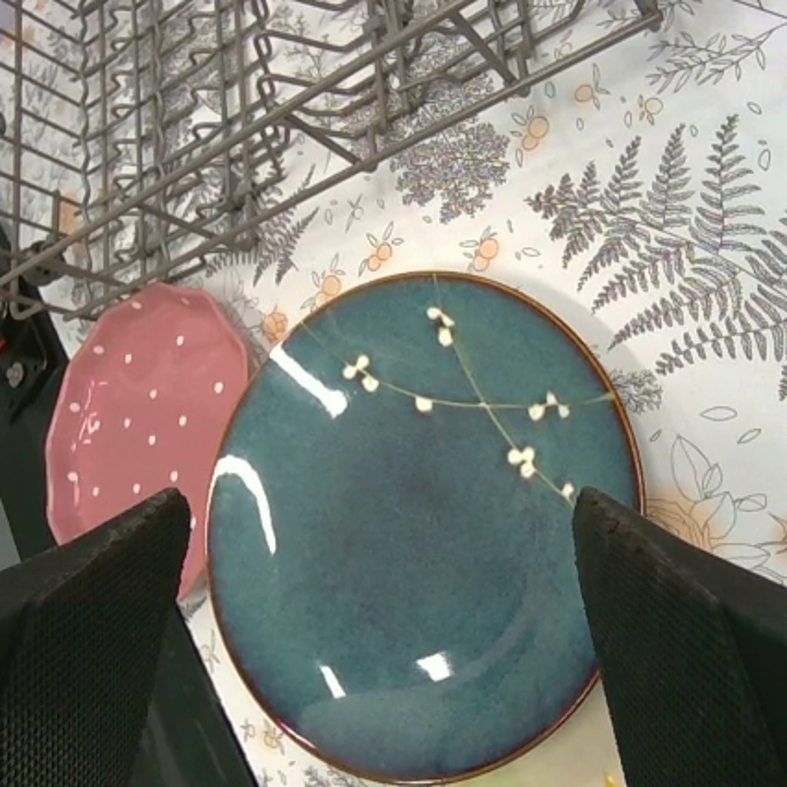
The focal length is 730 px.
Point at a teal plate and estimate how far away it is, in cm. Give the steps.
Pixel: (398, 597)
Opposite edges: (353, 771), (481, 282)
Apparent span = √((481 − 353)² + (771 − 282)²) = 505 px
Real span ≈ 20.9 cm
Depth = focal length × real span ÷ apparent span = 730 × 20.9 ÷ 505 = 30.2 cm
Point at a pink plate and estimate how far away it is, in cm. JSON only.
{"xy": [156, 379], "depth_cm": 45.3}
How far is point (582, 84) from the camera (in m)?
0.324
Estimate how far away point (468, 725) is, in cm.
28.0
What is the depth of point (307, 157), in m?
0.420
